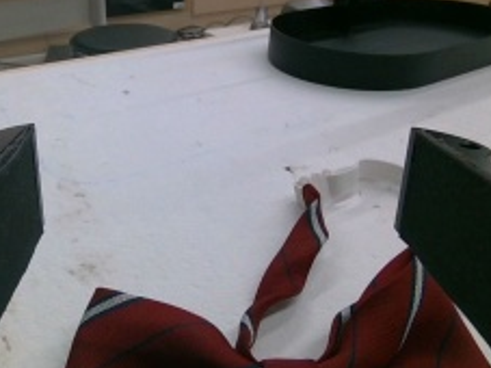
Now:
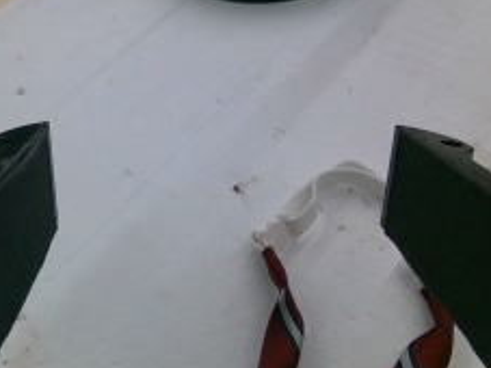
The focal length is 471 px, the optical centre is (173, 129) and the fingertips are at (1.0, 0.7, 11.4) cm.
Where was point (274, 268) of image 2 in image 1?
[309, 192]
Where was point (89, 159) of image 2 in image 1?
[169, 132]
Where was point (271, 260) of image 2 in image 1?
[307, 190]
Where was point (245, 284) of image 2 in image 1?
[279, 218]
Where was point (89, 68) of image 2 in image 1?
[185, 91]
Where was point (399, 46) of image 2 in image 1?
[451, 127]
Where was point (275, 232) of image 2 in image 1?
[316, 180]
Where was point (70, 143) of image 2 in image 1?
[156, 122]
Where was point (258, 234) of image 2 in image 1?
[301, 179]
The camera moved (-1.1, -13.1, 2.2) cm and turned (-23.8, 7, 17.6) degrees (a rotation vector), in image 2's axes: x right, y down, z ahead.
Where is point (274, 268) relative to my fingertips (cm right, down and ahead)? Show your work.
In image 1: (309, 192)
Lens distortion: small
Without the rotation = (309, 192) rotated by (23.8, -7, -17.6) degrees = (236, -41)
Shift in y = -41 - 268 = -309 px
Pixels from centre = -41 - 129 = -170 px
Depth = (focal length × move down - pixels from centre × move ahead) / shift = (471 × (-13.1) - (-170) × 2.2) / (-309) = (-6170.1 - (-374)) / (-309) = -5796.1 / (-309) = 18.8 cm
Right of the camera = (x - centre x) × depth / focal length = (274 - 173) × 18.8 / 471 = 4.0 cm
Down from the camera = (y - centre y) × depth / focal length = (268 - 129) × 18.8 / 471 = 5.5 cm
Offset = (right, down, depth) - fingertips = (4.0, 5.5, 18.8) - (1.0, 0.7, 11.4) = (3.0, 4.8, 7.4) cm
Is that point where the fingertips would close? no
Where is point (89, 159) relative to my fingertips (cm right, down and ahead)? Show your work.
In image 1: (169, 132)
Lens distortion: small
Without the rotation = (169, 132) rotated by (23.8, -7, -17.6) degrees = (77, -62)
Shift in y = -62 - 159 = -221 px
Pixels from centre = -62 - 129 = -191 px
Depth = (focal length × move down - pixels from centre × move ahead) / shift = (471 × (-13.1) - (-191) × 2.2) / (-221) = (-6170.1 - (-420.2)) / (-221) = -5749.9 / (-221) = 26.0 cm
Right of the camera = (x - centre x) × depth / focal length = (89 - 173) × 26.0 / 471 = -4.6 cm
Down from the camera = (y - centre y) × depth / focal length = (159 - 129) × 26.0 / 471 = 1.7 cm
Offset = (right, down, depth) - fingertips = (-4.6, 1.7, 26.0) - (1.0, 0.7, 11.4) = (-5.6, 1.0, 14.6) cm
Is that point where the fingertips would close? no
